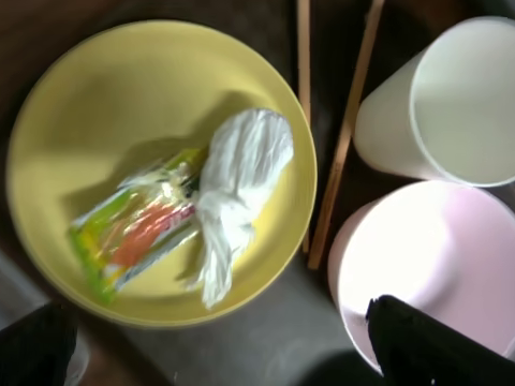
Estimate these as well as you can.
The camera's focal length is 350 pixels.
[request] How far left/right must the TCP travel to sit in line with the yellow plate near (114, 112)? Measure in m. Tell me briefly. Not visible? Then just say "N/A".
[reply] My estimate is 0.067m to the left.
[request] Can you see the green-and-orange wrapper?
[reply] Yes.
